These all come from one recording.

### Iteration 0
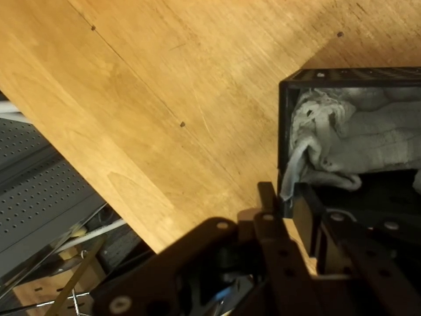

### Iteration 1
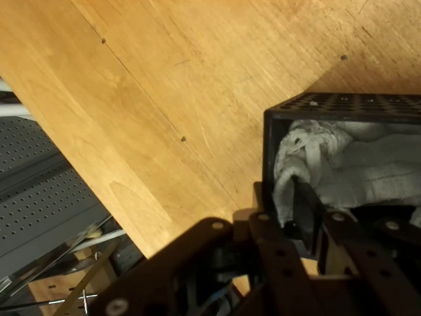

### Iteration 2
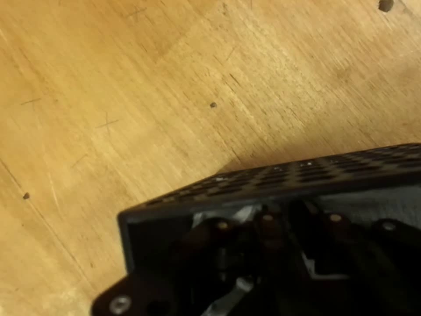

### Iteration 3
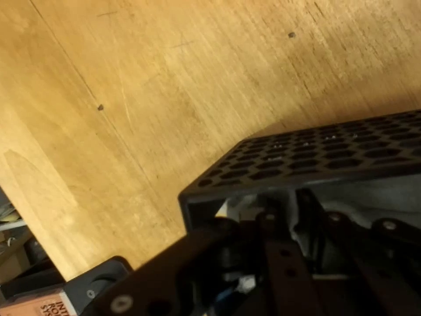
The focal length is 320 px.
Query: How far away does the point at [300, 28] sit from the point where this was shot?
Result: 9.0 inches
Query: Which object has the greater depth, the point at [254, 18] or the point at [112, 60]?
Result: the point at [112, 60]
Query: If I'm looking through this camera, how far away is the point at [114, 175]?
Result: 11.8 inches
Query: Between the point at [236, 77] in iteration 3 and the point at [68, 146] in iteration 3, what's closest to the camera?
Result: the point at [236, 77] in iteration 3
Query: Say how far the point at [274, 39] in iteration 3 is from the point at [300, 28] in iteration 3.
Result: 0.8 inches
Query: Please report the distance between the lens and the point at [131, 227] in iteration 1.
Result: 15.9 inches
